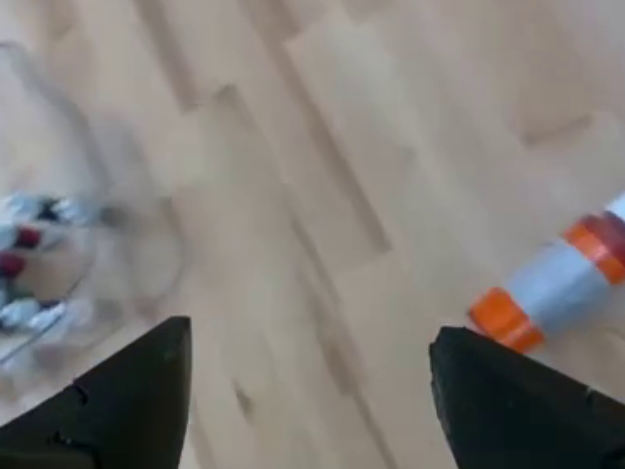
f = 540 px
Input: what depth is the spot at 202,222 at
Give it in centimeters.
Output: 36.6 cm
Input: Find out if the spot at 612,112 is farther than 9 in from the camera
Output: yes
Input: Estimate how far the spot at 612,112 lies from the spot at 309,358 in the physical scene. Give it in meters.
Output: 0.213 m
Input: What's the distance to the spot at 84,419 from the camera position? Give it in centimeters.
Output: 6.1 cm
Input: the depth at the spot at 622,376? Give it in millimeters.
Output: 276 mm
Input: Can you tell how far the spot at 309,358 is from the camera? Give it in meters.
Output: 0.329 m
